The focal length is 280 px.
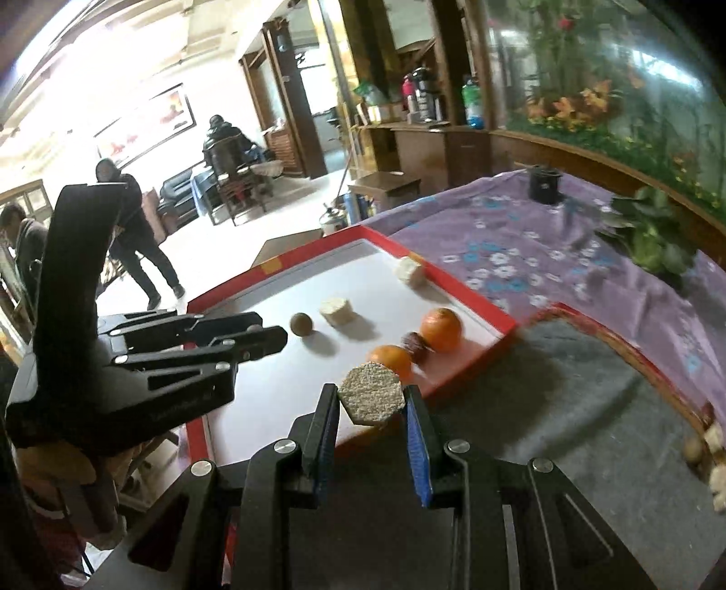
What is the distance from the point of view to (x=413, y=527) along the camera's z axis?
5.35 inches

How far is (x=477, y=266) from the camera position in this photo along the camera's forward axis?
0.305 meters

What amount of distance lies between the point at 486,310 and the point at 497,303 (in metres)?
0.047

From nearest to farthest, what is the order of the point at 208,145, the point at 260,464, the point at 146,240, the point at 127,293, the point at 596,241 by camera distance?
1. the point at 260,464
2. the point at 596,241
3. the point at 146,240
4. the point at 208,145
5. the point at 127,293

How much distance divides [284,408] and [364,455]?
0.073 m

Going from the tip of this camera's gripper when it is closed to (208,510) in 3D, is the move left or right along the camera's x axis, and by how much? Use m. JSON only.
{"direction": "left", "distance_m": 0.042}

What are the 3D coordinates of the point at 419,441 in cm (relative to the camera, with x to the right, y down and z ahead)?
(1.7, 3.8, 8.2)

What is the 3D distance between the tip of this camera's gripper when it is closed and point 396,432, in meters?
0.068

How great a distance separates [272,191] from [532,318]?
12.223ft

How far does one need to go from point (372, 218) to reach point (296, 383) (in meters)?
0.297

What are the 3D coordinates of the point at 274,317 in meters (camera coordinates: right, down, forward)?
(-0.099, -0.006, 0.293)

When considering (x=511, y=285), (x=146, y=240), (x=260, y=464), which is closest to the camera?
(x=260, y=464)

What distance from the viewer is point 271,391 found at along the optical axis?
0.718 ft

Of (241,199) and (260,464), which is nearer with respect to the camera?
(260,464)

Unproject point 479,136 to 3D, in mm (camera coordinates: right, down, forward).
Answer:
(590, -965, 1124)

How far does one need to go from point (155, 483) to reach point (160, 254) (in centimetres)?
179.2

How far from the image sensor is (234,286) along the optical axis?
32.8 cm

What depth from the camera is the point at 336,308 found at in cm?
25.0

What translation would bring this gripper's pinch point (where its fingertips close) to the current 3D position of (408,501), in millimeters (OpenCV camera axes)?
(26, 75, 19)

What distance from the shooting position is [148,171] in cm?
293.3

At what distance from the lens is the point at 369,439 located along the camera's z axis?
0.544ft

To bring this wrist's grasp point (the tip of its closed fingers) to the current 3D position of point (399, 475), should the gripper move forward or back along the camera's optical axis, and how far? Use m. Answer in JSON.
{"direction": "forward", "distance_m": 0.033}

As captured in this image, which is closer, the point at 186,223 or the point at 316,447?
the point at 316,447

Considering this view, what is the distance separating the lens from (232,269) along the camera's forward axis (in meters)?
2.033

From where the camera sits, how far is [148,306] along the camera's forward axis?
1937mm

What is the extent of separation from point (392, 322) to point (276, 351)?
11.7cm

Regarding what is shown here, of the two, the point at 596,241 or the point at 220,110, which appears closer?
the point at 596,241
